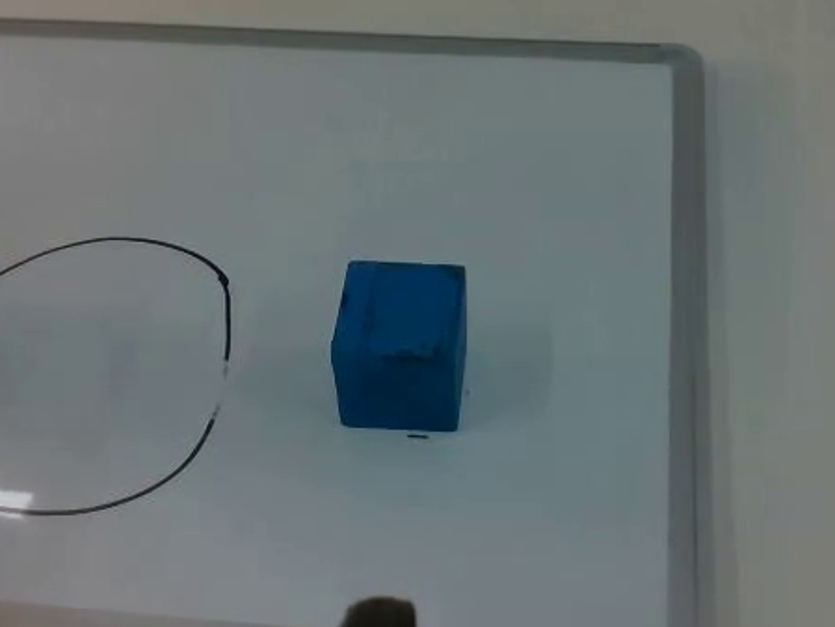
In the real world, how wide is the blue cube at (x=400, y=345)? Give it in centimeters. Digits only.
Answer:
5.3
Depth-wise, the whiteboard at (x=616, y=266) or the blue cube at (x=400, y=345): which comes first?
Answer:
blue cube
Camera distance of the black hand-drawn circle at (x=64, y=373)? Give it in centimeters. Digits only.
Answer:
50.6
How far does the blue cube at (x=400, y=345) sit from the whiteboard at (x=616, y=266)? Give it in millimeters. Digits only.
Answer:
142
